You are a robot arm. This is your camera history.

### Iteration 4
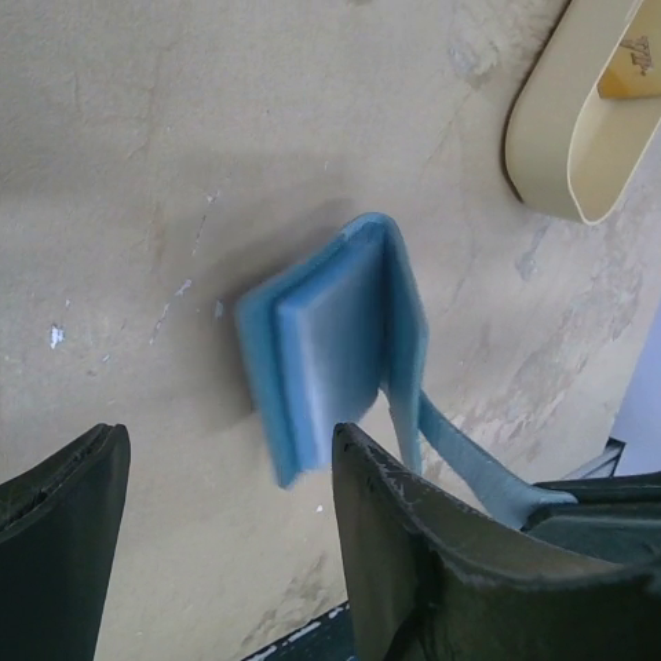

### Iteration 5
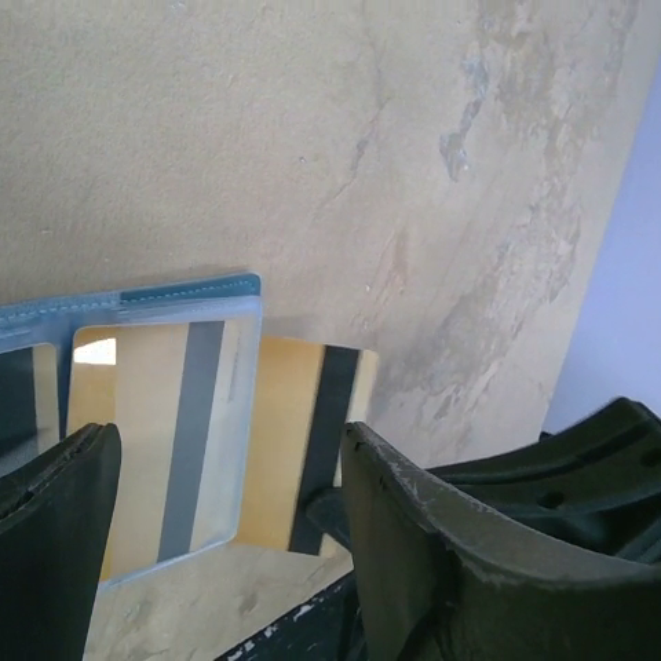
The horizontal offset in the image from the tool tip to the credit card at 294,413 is 20 millimeters right.
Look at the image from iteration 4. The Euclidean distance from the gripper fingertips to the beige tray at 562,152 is 277 millimeters.
